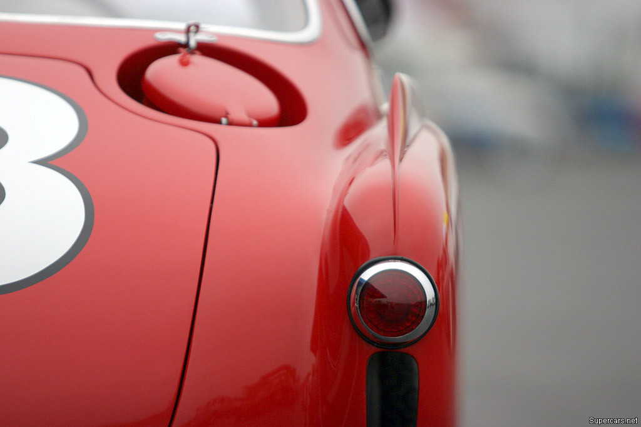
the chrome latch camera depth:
96.7 cm
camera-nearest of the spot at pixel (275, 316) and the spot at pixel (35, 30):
the spot at pixel (275, 316)
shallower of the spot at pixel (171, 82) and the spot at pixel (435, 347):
the spot at pixel (435, 347)
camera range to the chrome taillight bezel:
75.8 cm
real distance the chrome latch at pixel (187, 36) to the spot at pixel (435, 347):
48.3 cm
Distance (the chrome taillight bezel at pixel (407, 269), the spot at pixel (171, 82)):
35.4 cm
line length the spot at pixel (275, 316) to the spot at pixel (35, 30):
46.1 cm
